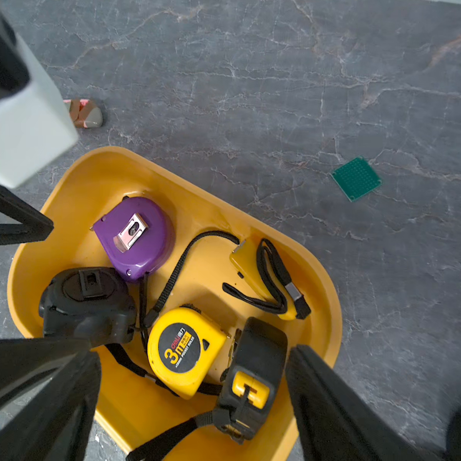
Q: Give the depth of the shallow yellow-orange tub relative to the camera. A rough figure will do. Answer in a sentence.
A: The shallow yellow-orange tub appears at a camera distance of 20 centimetres.
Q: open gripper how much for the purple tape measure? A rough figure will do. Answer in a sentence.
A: The width across the purple tape measure works out to 6 centimetres.
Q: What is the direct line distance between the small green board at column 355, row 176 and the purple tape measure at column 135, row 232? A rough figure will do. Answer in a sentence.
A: A string stretched from the small green board at column 355, row 176 to the purple tape measure at column 135, row 232 would measure 20 centimetres.
